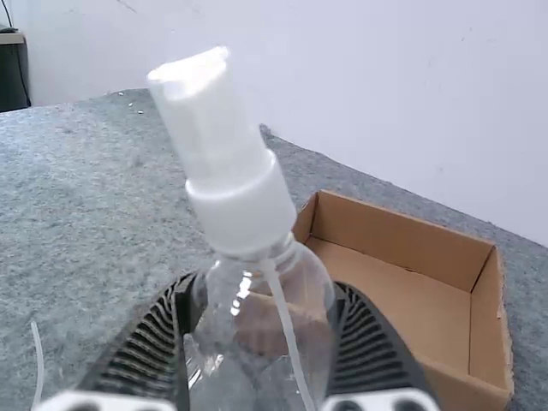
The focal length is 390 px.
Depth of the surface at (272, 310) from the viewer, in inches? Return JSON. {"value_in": 4.1}
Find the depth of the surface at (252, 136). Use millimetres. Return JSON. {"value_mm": 91}
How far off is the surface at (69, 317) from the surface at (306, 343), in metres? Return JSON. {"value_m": 0.232}
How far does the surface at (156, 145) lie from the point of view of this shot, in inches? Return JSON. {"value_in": 20.9}
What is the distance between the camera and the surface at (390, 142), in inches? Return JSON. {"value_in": 19.4}
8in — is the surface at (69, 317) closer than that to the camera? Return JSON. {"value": false}
